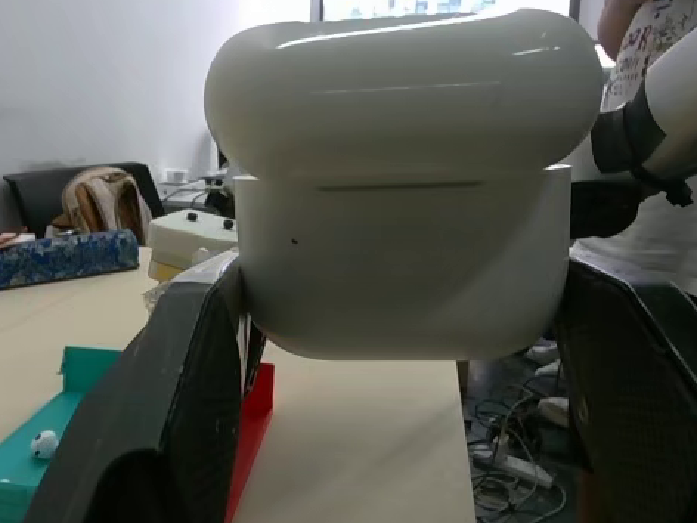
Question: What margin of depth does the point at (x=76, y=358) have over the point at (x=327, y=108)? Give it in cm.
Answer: 34

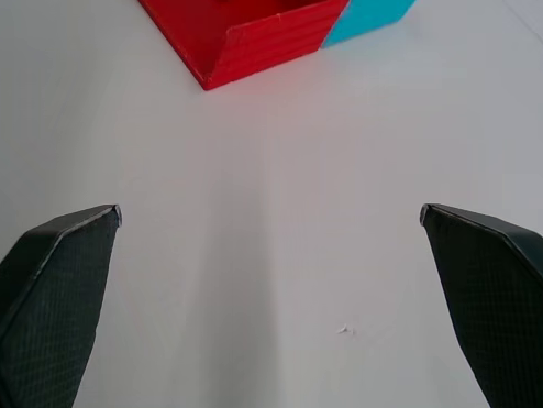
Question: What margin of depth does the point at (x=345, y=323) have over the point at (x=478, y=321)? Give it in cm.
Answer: 11

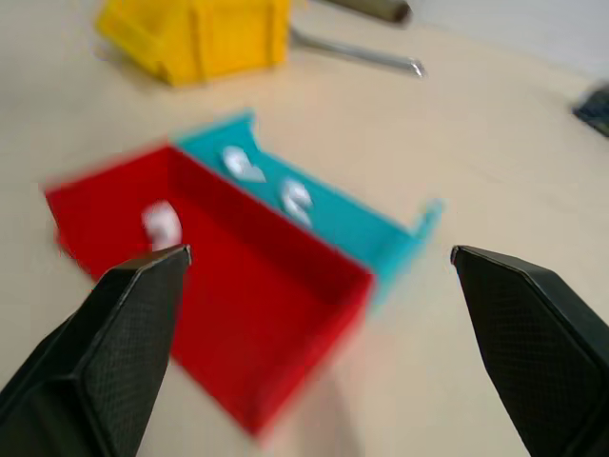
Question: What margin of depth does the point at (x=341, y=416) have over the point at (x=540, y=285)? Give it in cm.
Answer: 9

